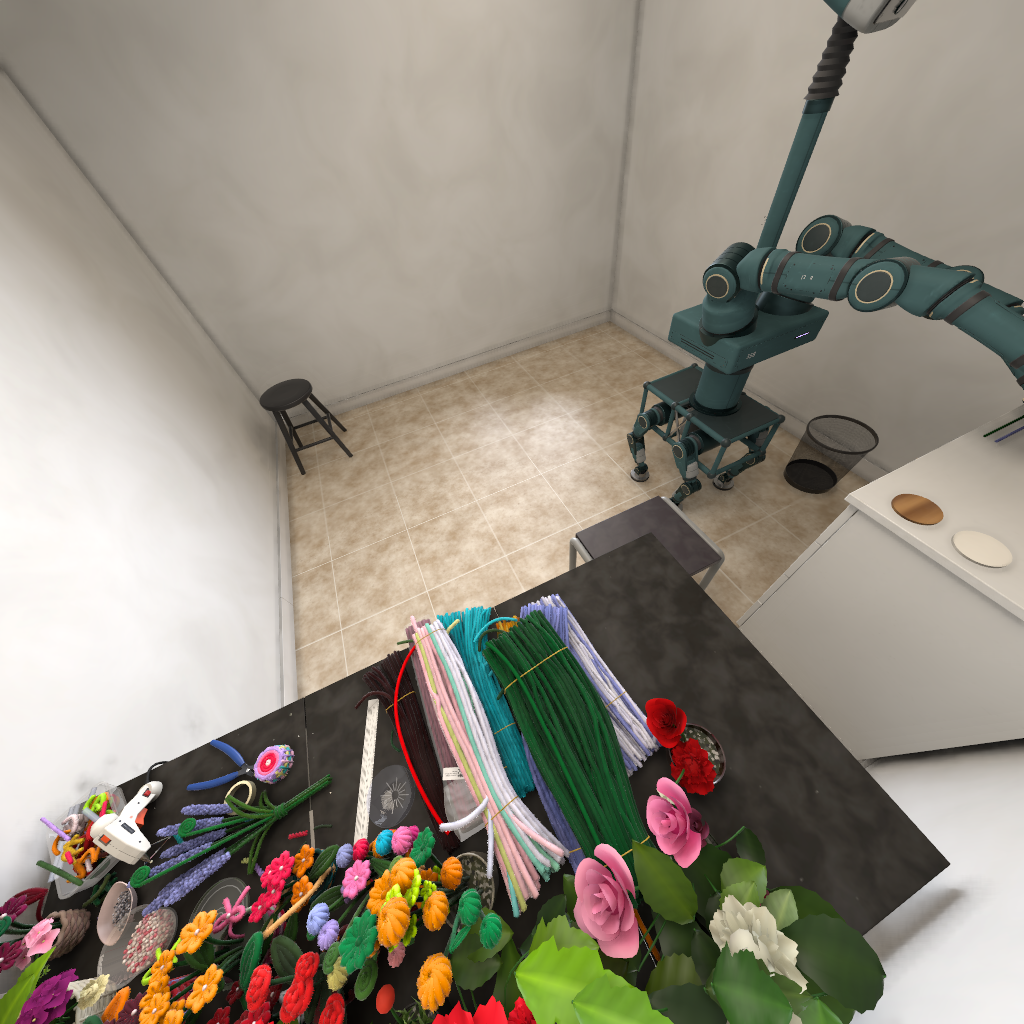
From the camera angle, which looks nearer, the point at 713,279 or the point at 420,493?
the point at 713,279

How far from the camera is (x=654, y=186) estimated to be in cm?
219.9

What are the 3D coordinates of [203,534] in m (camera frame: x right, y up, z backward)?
(-1.127, -0.082, -1.311)

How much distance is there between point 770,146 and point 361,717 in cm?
263.4

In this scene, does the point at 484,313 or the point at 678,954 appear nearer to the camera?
the point at 678,954

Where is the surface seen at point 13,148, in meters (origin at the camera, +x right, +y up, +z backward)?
(-1.660, 1.210, -1.195)

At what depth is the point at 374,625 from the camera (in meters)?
1.58

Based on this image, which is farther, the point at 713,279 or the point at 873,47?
the point at 873,47

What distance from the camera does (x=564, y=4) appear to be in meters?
1.76

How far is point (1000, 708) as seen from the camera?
69.8 centimetres

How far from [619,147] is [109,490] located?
312.9 cm

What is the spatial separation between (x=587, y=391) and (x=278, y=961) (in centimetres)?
259.6

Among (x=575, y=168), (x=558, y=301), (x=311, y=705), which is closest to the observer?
(x=311, y=705)

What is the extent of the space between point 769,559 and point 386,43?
2.87m

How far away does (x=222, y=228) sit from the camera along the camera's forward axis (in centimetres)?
179.6

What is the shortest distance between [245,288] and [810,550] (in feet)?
9.26

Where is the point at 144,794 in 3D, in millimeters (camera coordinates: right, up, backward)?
(-626, -481, -611)

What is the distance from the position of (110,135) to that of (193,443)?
1.32m

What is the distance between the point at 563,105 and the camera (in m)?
2.01

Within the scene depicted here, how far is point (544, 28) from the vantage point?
5.849 ft

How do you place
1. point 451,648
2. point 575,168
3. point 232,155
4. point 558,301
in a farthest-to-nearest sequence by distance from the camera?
point 558,301 → point 575,168 → point 232,155 → point 451,648

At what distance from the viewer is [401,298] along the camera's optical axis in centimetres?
232.9

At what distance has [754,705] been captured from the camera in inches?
24.15
